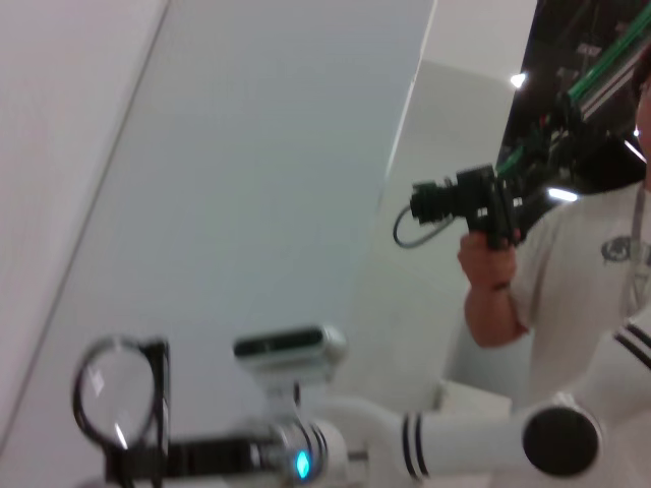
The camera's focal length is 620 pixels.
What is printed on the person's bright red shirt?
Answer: The shirt is a pale, whitish colour rather than bright red, and it has a dark printed design on the chest.
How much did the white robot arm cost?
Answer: The photo can't show what the robot arm cost, so I can't tell.
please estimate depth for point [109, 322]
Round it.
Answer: Approx. 84 centimeters
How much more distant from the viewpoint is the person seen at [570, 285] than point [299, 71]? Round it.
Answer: Approx. 15 centimeters
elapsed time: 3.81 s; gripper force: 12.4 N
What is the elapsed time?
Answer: 3.81 s
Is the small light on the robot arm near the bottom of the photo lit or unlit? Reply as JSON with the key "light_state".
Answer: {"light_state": "lit"}
